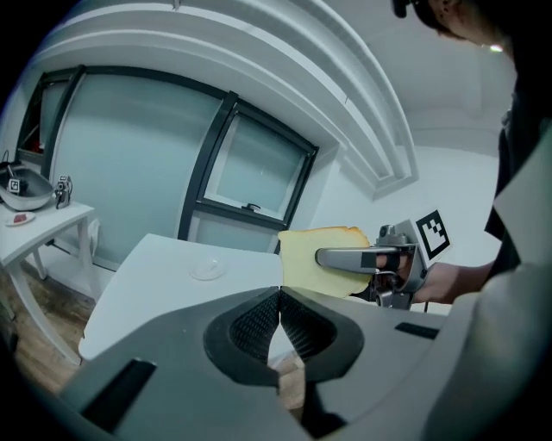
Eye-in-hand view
**What distance is the spot at 347,170 from the camera at?
A) 115.9 cm B) 81.0 cm C) 165.7 cm**
A)

**Do you think the spot at 370,235 or the spot at 332,188 is closer to the camera?
A) the spot at 332,188 B) the spot at 370,235**
A)

**What distance separates the spot at 382,254 from the spot at 347,170?
A) 190.7 cm B) 128.6 cm**
B)

